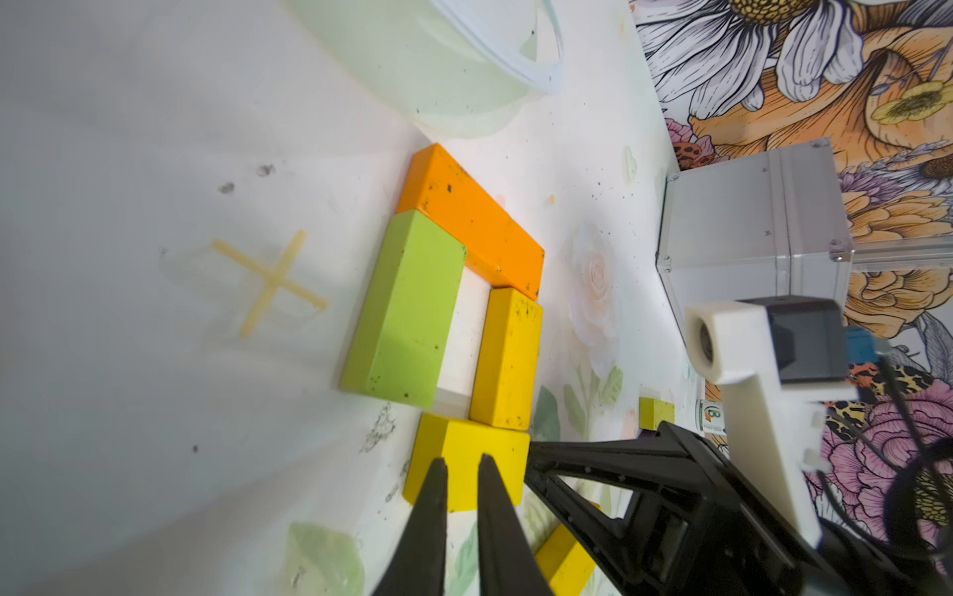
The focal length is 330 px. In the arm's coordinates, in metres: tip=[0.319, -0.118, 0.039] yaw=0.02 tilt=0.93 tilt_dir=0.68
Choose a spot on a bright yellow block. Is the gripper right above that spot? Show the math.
Bright yellow block: at (467, 438)
Where the gripper would land: (391, 441)
Error right in the picture ≈ 0.026 m
Error up in the picture ≈ -0.003 m
Picture right, in the arm's axes = (cos(yaw), sin(yaw)) = (cos(0.02), sin(0.02)) = (1.000, 0.020)
Picture up, in the arm's axes = (-sin(yaw), cos(yaw)) = (-0.020, 1.000)
Move = error right × picture right + error up × picture up = 0.026 × (1.000, 0.020) + (-0.003) × (-0.020, 1.000) = (0.026, -0.002) m
Target = tip + move = (0.319, -0.118) + (0.026, -0.002) = (0.345, -0.120) m
Length of the move = √(0.026² + (-0.002)²) = 0.026 m
Lined up (within 0.02 m)? 0.026 ≥ 0.02, so no
